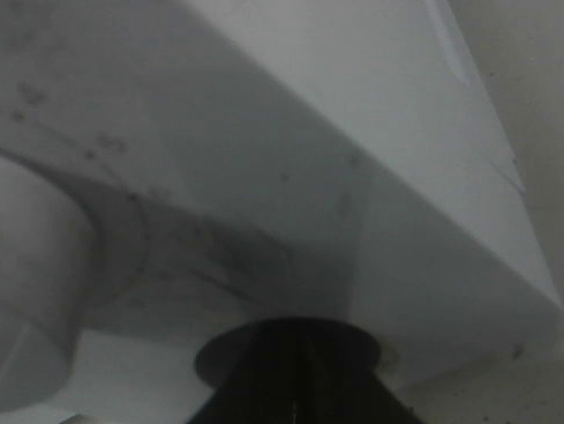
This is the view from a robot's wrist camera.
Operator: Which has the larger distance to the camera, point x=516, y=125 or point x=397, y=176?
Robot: Point x=516, y=125
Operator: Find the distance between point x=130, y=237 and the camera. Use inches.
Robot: About 3.1 inches
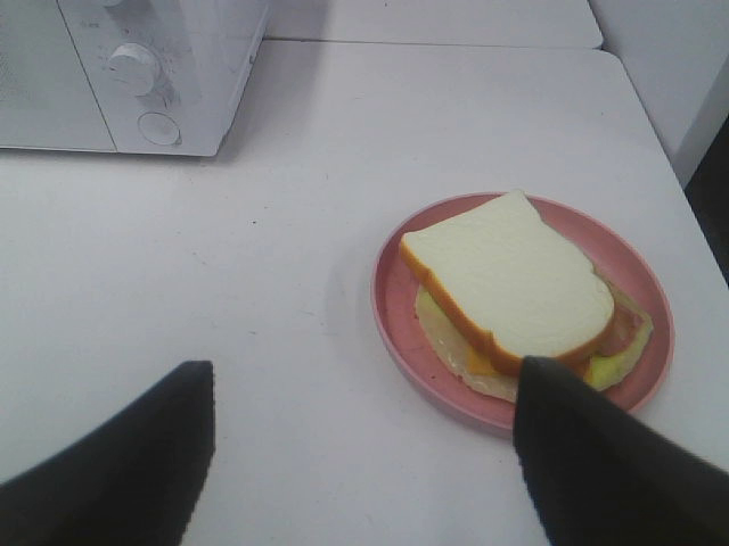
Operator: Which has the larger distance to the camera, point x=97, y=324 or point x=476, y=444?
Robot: Point x=97, y=324
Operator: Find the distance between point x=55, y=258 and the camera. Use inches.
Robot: About 18.3 inches
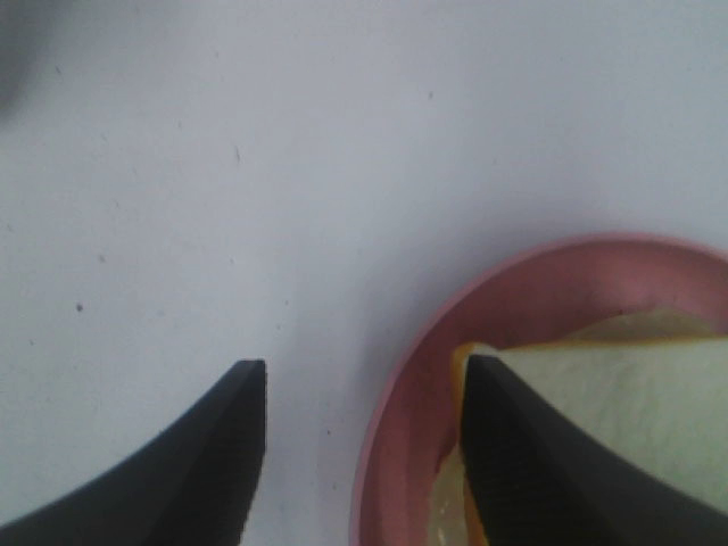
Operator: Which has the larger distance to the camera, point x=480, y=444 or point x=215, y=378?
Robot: Point x=215, y=378
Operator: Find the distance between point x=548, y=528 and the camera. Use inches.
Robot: About 3.0 inches
